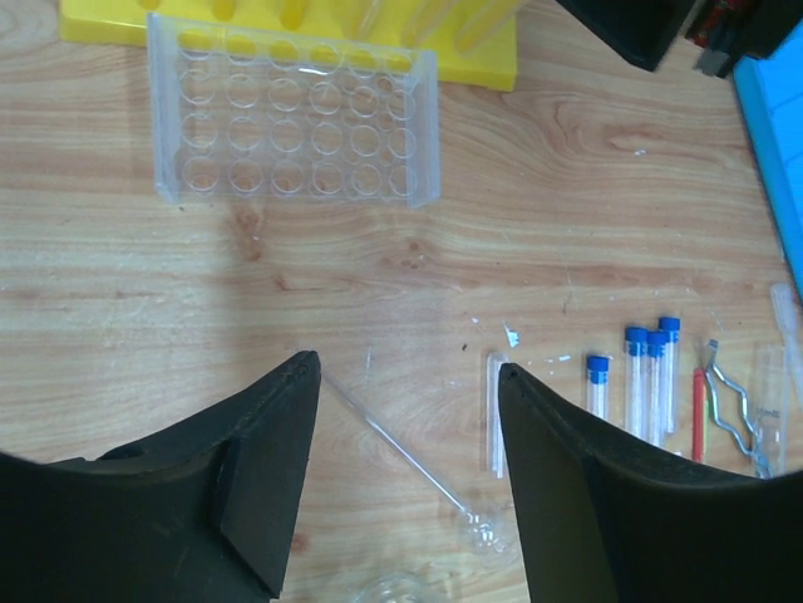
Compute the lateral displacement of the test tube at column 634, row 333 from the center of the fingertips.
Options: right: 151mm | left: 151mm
right: 151mm

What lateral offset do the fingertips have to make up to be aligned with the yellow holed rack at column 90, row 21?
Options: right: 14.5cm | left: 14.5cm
left: 14.5cm

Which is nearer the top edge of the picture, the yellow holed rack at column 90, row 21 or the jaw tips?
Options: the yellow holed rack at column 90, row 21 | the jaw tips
the yellow holed rack at column 90, row 21

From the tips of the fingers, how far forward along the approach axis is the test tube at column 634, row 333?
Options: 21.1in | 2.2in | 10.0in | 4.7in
4.7in

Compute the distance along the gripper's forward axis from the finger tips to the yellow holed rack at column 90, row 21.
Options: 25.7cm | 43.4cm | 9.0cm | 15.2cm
15.2cm

